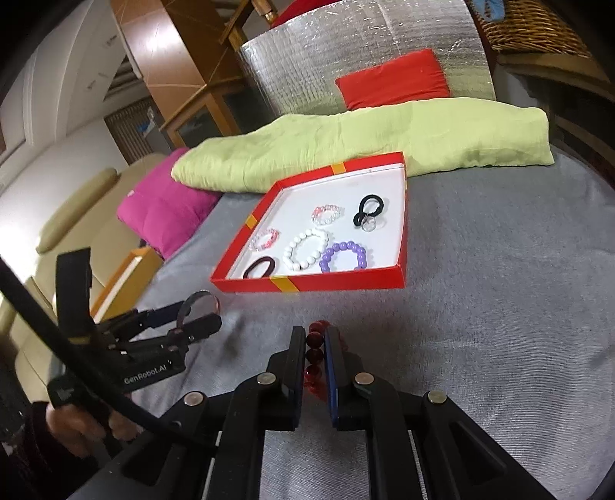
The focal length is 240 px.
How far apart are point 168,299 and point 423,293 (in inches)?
16.87

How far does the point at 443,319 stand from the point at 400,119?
1.315 feet

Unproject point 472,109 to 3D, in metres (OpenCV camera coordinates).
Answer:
(0.289, -0.290, 0.275)

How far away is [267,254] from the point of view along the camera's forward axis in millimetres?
345

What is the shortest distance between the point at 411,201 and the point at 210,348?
329 mm

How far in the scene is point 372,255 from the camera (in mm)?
250

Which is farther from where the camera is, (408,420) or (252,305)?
(252,305)

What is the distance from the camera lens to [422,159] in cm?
33.3

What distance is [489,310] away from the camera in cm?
15.6

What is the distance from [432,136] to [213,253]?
0.463 metres

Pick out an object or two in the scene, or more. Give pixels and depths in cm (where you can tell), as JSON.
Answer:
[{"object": "red tray", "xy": [346, 285], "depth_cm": 23.2}, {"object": "red bead bracelet", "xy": [315, 346]}]

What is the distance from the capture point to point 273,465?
14.0 cm

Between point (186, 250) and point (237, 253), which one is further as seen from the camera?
point (186, 250)

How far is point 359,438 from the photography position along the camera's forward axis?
135 mm

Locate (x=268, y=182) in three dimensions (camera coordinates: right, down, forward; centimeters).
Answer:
(-9.3, -18.8, 47.4)

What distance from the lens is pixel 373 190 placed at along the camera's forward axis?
13.42 inches

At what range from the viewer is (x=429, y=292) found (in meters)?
0.196

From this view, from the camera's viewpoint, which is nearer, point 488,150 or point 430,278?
point 430,278
